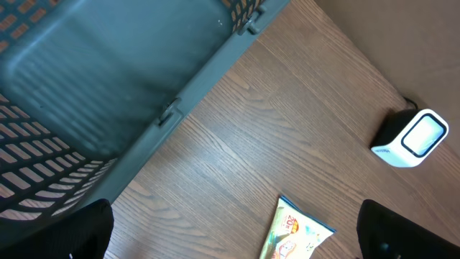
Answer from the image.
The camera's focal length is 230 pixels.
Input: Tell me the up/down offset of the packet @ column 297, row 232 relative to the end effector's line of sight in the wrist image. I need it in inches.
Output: 12.9 in down
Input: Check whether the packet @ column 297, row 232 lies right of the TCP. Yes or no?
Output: Yes
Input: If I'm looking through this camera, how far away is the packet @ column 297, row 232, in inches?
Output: 18.8 in
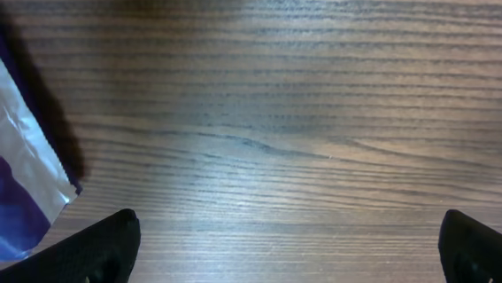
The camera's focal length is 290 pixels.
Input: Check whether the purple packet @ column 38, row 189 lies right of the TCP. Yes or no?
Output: No
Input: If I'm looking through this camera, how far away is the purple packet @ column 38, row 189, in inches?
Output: 5.0 in
